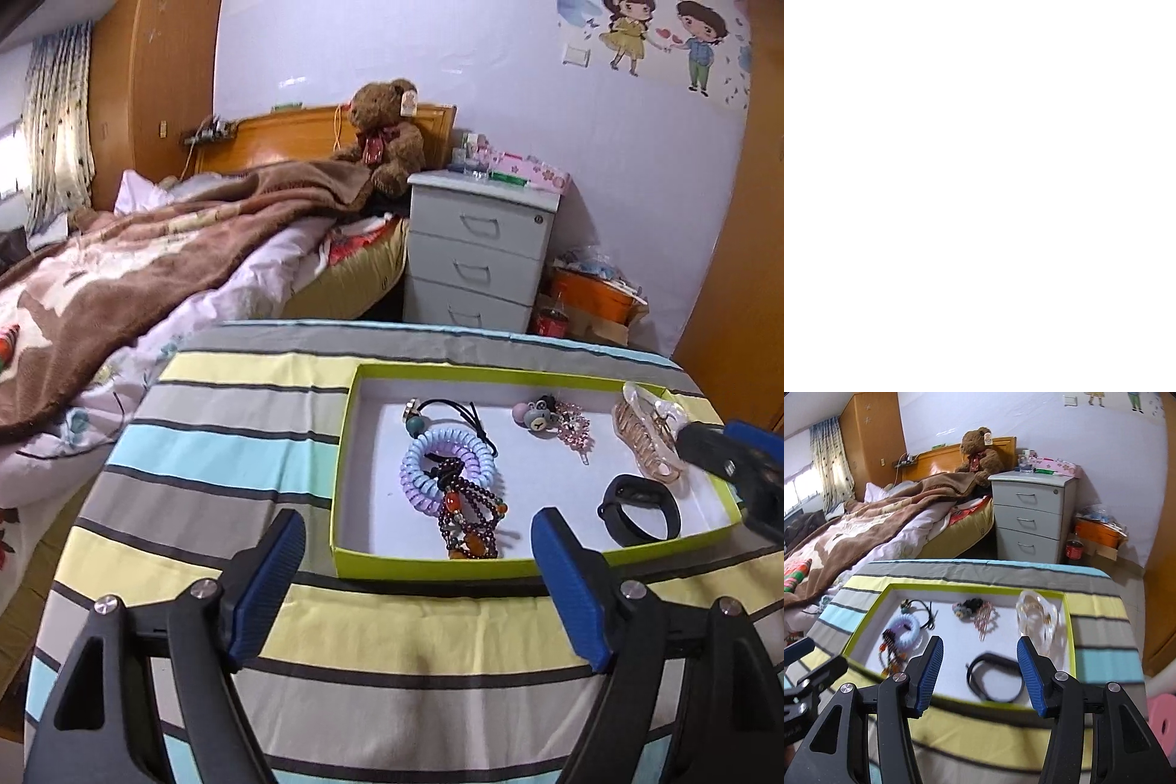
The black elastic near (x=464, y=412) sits 26.6 cm from the camera.
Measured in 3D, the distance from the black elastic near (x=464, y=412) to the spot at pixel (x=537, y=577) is 12.8 cm.
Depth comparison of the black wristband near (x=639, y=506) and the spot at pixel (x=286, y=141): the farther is the spot at pixel (x=286, y=141).
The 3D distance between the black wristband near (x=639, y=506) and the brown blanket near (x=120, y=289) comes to 80.4 cm.
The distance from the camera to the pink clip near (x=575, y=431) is 26.6 cm.
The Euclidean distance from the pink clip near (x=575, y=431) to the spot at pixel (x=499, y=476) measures 8.4 cm.
